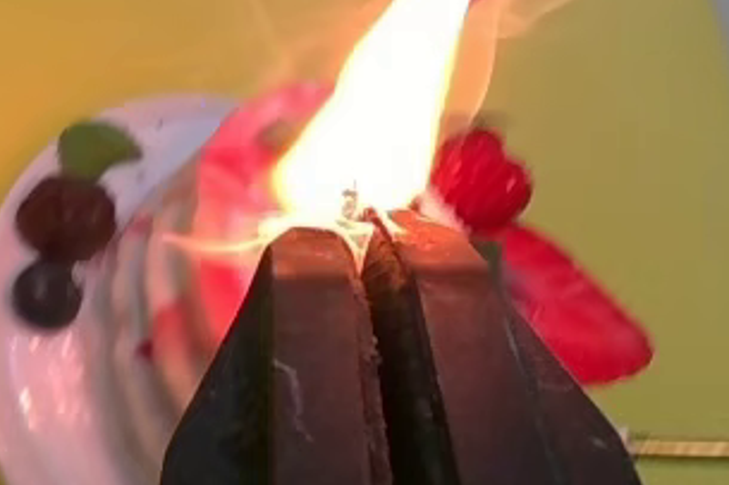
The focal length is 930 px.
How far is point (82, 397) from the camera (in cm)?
18.2
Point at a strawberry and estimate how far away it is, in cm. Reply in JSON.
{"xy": [481, 182], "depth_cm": 16.3}
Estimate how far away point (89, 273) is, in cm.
19.2
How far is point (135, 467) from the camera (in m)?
0.18
